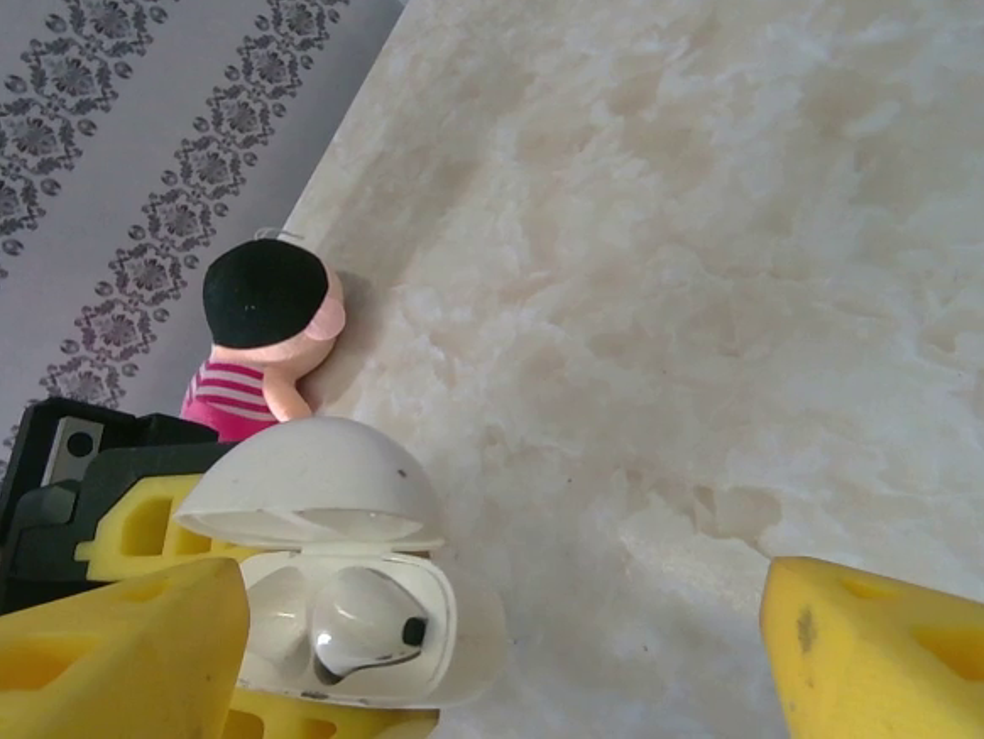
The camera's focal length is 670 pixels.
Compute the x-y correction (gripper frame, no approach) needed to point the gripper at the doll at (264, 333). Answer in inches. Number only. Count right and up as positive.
-6.5, -4.9
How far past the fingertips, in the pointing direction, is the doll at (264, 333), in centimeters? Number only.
35.2
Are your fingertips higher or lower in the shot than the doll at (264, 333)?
lower
